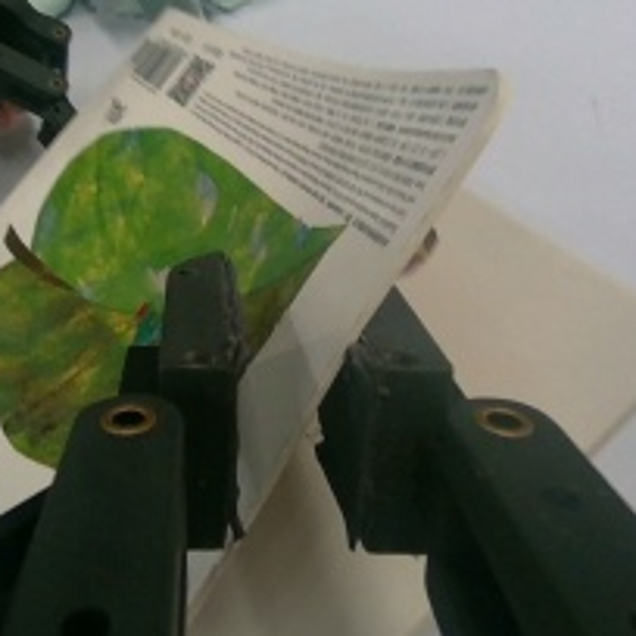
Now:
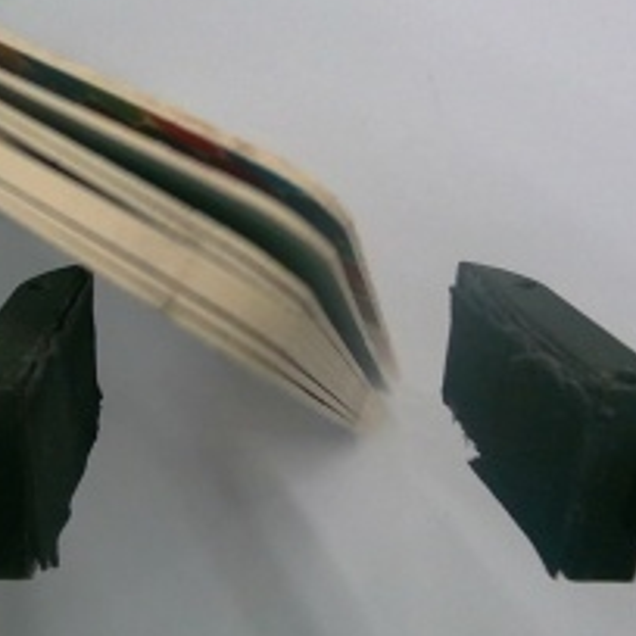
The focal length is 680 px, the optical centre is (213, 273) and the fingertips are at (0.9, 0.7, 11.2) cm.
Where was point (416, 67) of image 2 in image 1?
[577, 91]
